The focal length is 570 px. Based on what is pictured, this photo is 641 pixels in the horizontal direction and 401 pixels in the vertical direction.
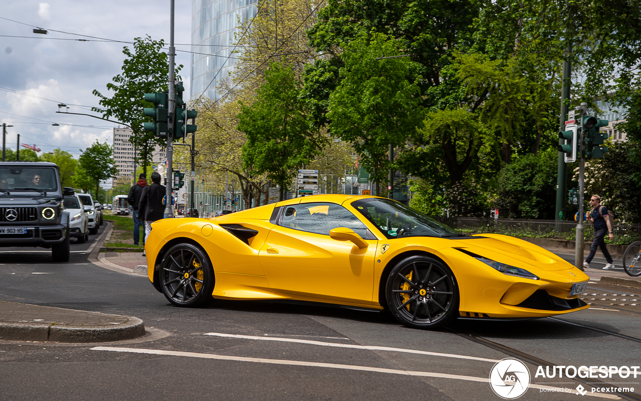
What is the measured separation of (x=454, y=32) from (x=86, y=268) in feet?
80.7

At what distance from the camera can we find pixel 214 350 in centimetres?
451

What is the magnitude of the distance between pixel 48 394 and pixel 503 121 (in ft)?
86.5

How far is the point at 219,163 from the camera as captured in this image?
4372 centimetres

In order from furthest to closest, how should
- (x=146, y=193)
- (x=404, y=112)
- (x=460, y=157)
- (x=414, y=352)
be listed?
(x=460, y=157), (x=404, y=112), (x=146, y=193), (x=414, y=352)

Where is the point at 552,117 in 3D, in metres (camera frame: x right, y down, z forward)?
(12.21, -4.34, 30.22)

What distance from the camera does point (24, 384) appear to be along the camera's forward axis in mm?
3541

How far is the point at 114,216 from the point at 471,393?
5594 centimetres

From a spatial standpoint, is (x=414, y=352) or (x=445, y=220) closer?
(x=414, y=352)

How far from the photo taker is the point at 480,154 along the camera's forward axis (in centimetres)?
3155

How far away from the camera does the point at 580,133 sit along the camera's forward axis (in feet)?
37.4

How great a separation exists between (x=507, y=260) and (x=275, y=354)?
2362mm

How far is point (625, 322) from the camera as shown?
6414 millimetres

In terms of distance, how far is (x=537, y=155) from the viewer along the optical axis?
1185 inches

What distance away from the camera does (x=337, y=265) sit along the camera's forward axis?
5797mm

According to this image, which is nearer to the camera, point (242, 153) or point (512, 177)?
point (512, 177)

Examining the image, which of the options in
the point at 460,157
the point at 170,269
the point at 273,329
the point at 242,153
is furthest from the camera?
the point at 242,153

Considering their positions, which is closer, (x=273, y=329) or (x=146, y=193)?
(x=273, y=329)

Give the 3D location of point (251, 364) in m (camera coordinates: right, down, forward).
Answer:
(-0.49, 1.17, 4.11)

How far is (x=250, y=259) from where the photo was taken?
6273 millimetres

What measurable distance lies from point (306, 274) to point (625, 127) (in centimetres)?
1815

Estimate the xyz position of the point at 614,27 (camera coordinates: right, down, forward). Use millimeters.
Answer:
(9412, -5525, 18406)

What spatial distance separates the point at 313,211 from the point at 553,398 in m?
3.38
